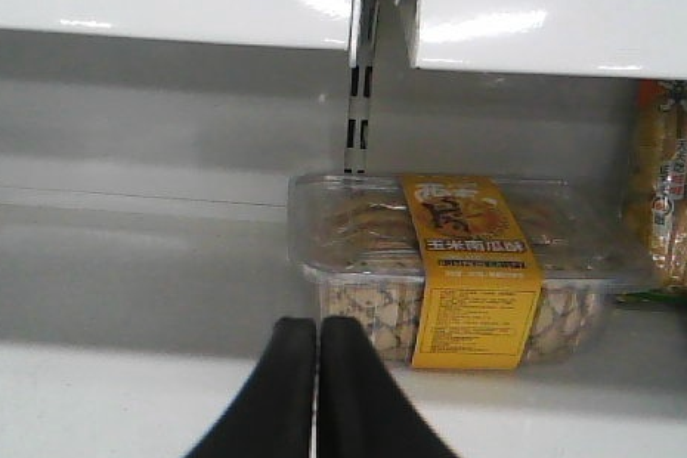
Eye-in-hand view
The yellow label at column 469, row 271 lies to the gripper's right.
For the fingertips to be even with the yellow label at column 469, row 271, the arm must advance 30.3 cm.
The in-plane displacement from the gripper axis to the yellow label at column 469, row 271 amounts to 9.7 cm to the right and 14.2 cm down.
